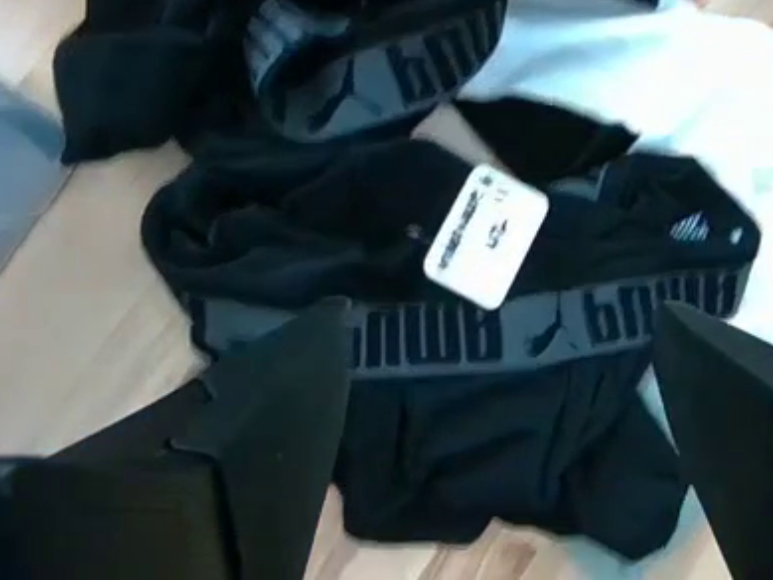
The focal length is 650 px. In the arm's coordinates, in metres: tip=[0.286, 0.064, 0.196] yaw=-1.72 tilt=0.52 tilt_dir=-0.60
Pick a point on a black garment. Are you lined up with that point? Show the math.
Black garment: pixel (454, 306)
Where the gripper would land: (379, 318)
Offset right in the image ≈ 0.030 m
Offset up in the image ≈ 0.004 m
Image right, in the arm's axes = (cos(yaw), sin(yaw)) = (cos(-1.72), sin(-1.72)) = (-0.149, -0.989)
Image up, in the arm's axes = (-sin(yaw), cos(yaw)) = (0.989, -0.149)
Move = offset right * image right + offset up * image up = 0.030 * (-0.149, -0.989) + 0.004 * (0.989, -0.149) = (-0.001, -0.030) m
Target = tip + move = (0.286, 0.064) + (-0.001, -0.030) = (0.285, 0.034) m
Distance to move = sqrt((-0.001)^2 + (-0.030)^2) = 0.030 m
Lined up (within 0.02 m)? 0.030 >= 0.02, so no
